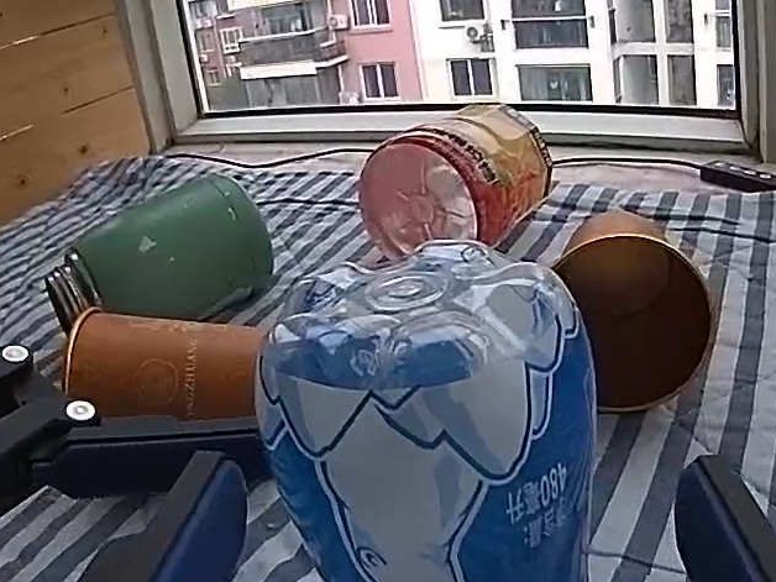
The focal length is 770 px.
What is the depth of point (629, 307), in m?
0.32
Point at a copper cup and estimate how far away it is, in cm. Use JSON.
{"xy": [634, 310], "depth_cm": 31.8}
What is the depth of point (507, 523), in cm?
12.9
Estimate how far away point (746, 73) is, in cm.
58.6
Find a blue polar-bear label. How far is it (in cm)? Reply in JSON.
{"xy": [442, 457], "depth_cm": 12.2}
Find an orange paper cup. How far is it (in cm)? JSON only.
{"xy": [157, 370], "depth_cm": 27.2}
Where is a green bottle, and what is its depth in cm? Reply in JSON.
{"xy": [174, 258], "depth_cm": 39.9}
